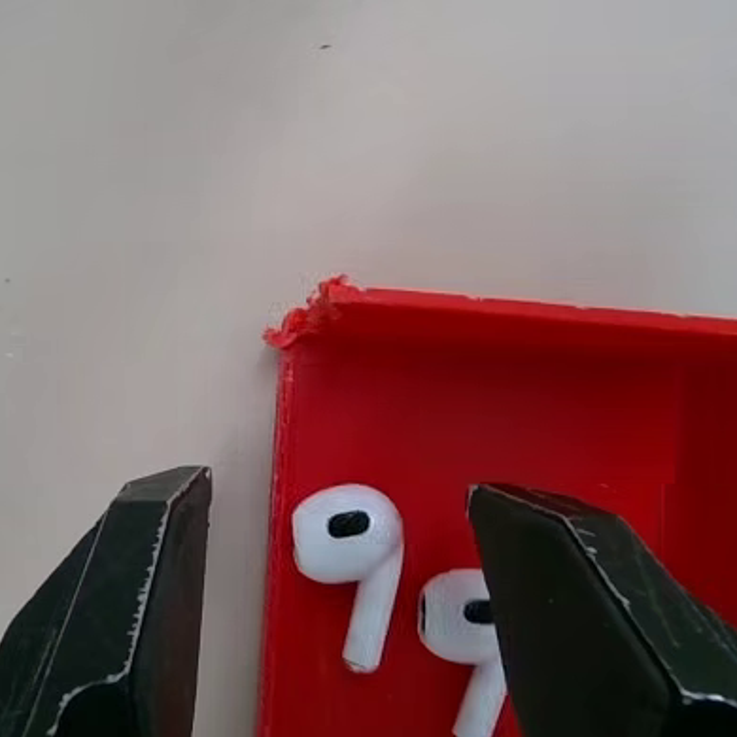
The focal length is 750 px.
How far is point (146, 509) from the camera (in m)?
0.081
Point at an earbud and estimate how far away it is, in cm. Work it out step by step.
Position in the image: (346, 528)
Edges: (343, 486), (361, 671)
Span in pixels = sqrt((361 - 343)**2 + (671 - 486)**2) = 186 px
Actual span ~ 2.8 cm
Depth = focal length * actual span / span in pixels = 750 * 2.8 / 186 = 11.3 cm
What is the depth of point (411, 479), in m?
0.119
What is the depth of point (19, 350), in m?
0.117
